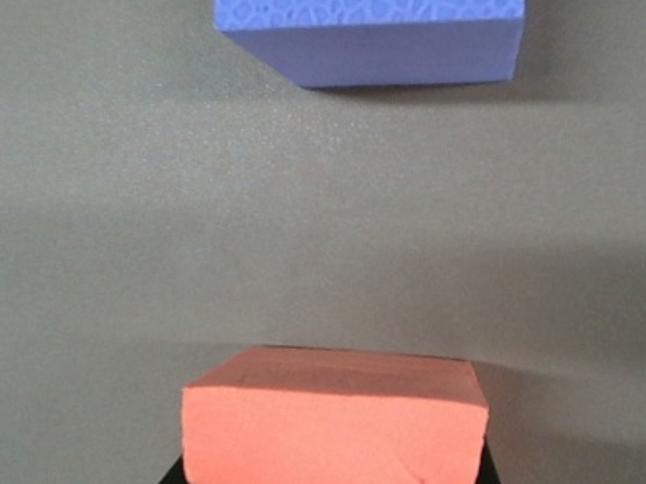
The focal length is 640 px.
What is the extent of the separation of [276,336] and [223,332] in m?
0.016

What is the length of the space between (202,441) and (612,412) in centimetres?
11.1

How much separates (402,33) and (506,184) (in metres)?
0.063

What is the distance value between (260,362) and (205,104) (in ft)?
0.260

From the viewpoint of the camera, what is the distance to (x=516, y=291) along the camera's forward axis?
17.4cm

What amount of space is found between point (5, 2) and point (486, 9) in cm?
16.0

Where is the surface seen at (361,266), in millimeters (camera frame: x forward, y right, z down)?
(184, 11, 7)

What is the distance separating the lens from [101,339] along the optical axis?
205 millimetres

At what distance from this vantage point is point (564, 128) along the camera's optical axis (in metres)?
0.169

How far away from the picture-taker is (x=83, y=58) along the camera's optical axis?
202 mm

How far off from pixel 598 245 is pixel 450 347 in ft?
0.163

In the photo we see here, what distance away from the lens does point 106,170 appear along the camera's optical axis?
202 millimetres

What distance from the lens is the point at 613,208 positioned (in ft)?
0.548

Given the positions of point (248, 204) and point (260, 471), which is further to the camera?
point (248, 204)

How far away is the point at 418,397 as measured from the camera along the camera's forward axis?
5.00 inches

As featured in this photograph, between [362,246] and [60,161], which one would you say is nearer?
[362,246]

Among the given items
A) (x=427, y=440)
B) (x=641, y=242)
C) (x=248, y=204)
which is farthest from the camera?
(x=248, y=204)

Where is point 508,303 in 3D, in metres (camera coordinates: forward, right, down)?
(0.175, 0.052, 0.017)

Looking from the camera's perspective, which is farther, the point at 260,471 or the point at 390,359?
the point at 390,359

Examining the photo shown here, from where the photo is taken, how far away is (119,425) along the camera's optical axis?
20.5 cm

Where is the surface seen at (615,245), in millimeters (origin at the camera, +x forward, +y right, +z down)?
(167, 79, 1)

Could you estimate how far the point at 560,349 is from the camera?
0.172 m

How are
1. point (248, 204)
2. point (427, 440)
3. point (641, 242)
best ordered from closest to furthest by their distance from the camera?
point (427, 440) < point (641, 242) < point (248, 204)
